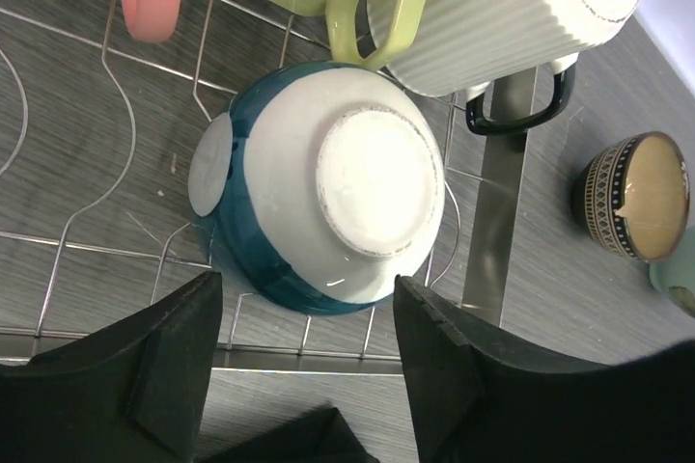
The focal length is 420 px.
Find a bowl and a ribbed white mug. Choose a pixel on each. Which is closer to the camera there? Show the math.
Bowl: pixel (630, 188), depth ~ 33.0 cm
Ribbed white mug: pixel (486, 39), depth ~ 17.9 cm
Depths: 17.9 < 33.0
Closer to the camera: ribbed white mug
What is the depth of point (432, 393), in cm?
10.7
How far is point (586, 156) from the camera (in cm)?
40.2
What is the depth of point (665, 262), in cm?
43.5
